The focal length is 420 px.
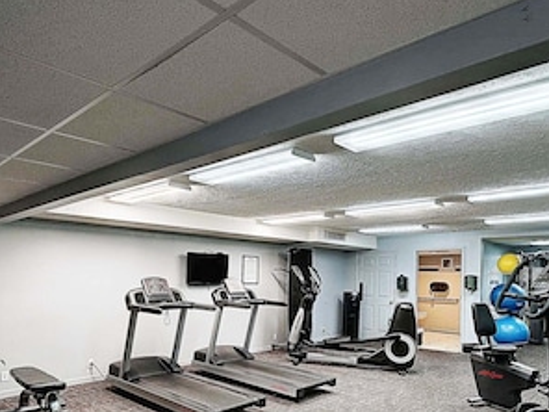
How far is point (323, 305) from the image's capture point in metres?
9.32

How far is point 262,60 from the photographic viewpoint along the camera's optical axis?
1.55 metres

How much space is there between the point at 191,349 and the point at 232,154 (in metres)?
5.63

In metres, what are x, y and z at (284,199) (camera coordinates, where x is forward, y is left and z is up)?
(5.12, -0.11, 0.03)

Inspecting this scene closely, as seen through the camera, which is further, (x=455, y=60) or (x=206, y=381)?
(x=206, y=381)

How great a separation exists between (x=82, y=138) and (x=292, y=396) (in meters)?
3.83

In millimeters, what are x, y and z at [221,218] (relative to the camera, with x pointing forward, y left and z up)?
(6539, 836, -246)

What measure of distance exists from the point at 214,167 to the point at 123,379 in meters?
3.17

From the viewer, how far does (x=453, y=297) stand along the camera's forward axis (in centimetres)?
951

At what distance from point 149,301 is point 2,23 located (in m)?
4.38

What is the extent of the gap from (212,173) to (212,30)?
2.59 meters

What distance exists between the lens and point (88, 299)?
18.6 feet

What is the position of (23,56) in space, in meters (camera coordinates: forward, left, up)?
(1.51, 0.86, 0.49)

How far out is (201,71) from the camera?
5.33 feet

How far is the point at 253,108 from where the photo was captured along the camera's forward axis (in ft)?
6.36

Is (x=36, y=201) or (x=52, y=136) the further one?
(x=36, y=201)

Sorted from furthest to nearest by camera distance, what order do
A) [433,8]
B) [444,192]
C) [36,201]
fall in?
[444,192]
[36,201]
[433,8]

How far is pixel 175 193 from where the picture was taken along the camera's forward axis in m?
4.89

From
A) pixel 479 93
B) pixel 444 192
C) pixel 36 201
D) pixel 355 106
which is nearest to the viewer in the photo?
pixel 355 106

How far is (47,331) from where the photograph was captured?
521cm

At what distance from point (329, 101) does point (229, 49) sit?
41 centimetres

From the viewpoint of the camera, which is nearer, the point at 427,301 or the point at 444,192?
the point at 444,192

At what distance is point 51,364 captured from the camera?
17.0ft
